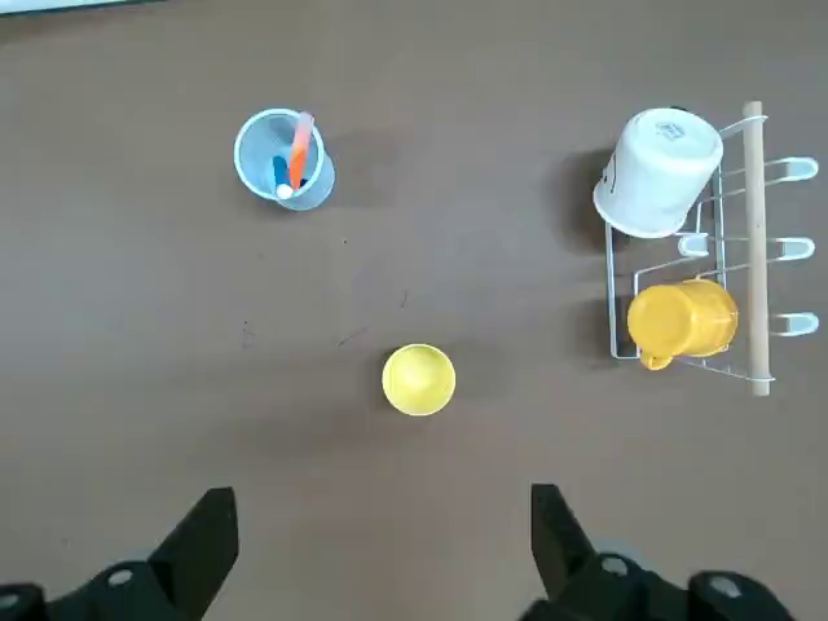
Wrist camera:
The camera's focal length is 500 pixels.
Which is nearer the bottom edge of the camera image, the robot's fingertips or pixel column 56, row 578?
Pixel column 56, row 578 is nearer the bottom of the camera image than the robot's fingertips.
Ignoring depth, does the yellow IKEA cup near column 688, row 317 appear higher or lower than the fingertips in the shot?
In the shot, the yellow IKEA cup near column 688, row 317 appears higher than the fingertips.
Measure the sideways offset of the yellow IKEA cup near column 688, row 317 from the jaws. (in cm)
About 24.6 centimeters to the right, I think.
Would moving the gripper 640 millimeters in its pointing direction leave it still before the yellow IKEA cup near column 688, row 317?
No
